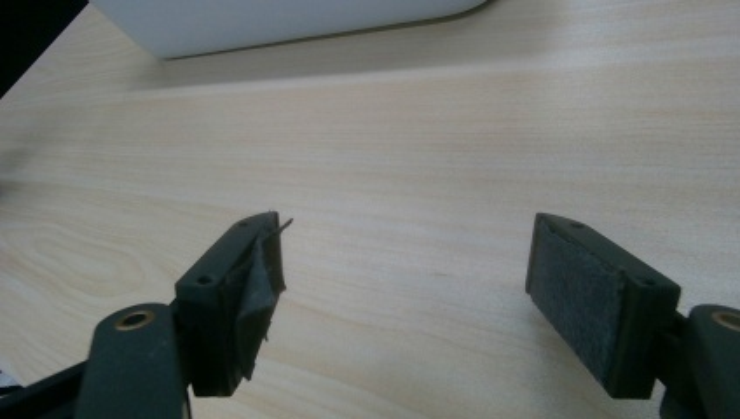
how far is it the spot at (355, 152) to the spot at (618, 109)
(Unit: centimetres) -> The distance is about 10.7 centimetres.
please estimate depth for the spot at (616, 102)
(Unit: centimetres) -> Estimated at 13.7 centimetres.
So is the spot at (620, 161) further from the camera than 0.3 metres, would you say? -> no
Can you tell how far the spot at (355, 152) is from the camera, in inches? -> Close to 7.1 inches.
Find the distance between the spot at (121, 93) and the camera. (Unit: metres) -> 0.331 metres.
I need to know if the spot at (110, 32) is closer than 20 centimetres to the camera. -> no
